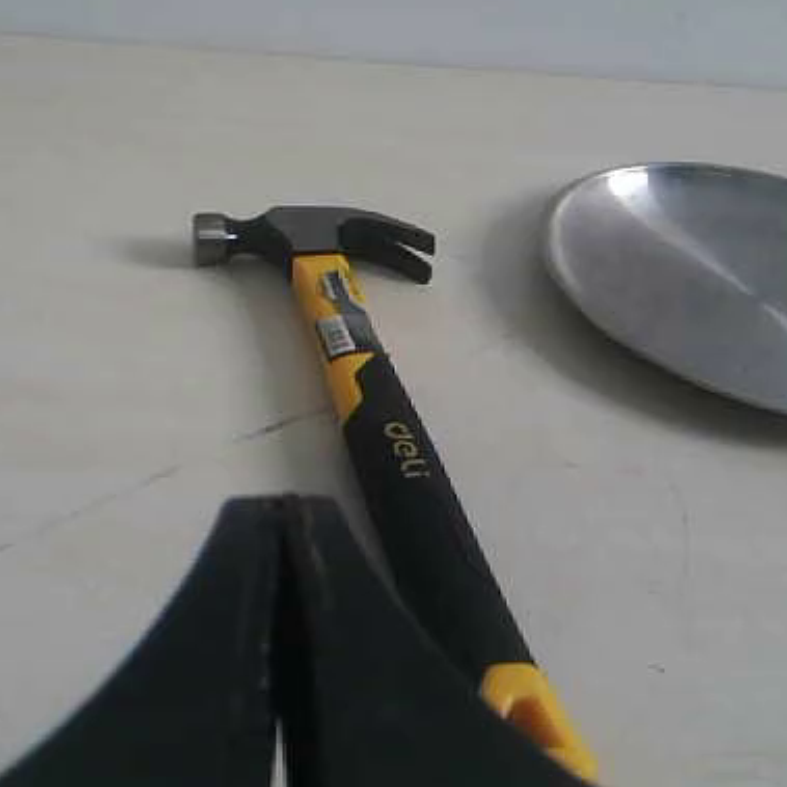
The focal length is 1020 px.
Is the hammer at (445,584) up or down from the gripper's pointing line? down
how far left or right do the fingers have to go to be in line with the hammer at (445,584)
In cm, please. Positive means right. 4.7
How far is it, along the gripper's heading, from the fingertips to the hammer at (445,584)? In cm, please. 14.9
